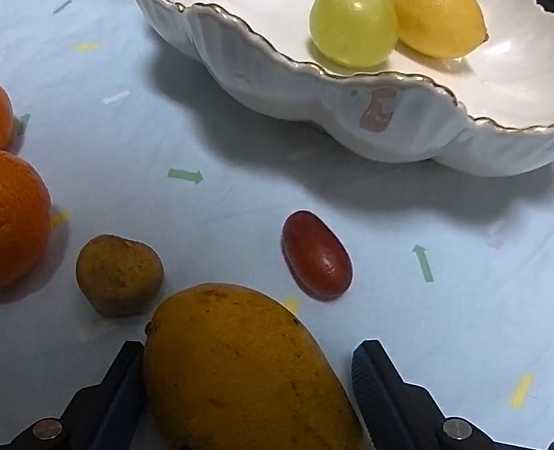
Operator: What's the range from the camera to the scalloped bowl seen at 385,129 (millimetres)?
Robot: approximately 127 mm
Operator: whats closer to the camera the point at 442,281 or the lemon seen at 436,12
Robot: the point at 442,281
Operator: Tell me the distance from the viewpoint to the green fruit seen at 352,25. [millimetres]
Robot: approximately 185 mm
